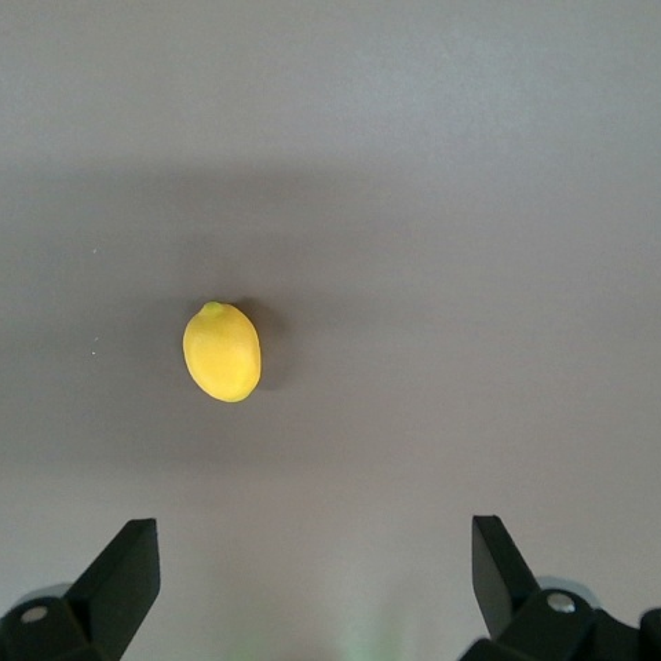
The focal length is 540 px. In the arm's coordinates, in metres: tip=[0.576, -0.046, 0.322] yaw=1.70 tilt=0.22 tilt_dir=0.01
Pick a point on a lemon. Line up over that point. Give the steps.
Lemon: pixel (219, 343)
Spot straight below the gripper: (343, 278)
Offset right in the picture ≈ -0.101 m
Offset up in the picture ≈ -0.041 m
Picture right, in the arm's axes = (cos(yaw), sin(yaw)) = (cos(1.70), sin(1.70)) = (-0.129, 0.992)
Picture up, in the arm's axes = (-sin(yaw), cos(yaw)) = (-0.992, -0.129)
Move = offset right × picture right + offset up × picture up = -0.101 × (-0.129, 0.992) + (-0.041) × (-0.992, -0.129) = (0.054, -0.095) m
New position = tip + move = (0.576, -0.046) + (0.054, -0.095) = (0.630, -0.141) m
Distance to move = √(0.054² + (-0.095)²) = 0.109 m
Lined up before the move (within 0.02 m)? 0.109 ≥ 0.02, so no
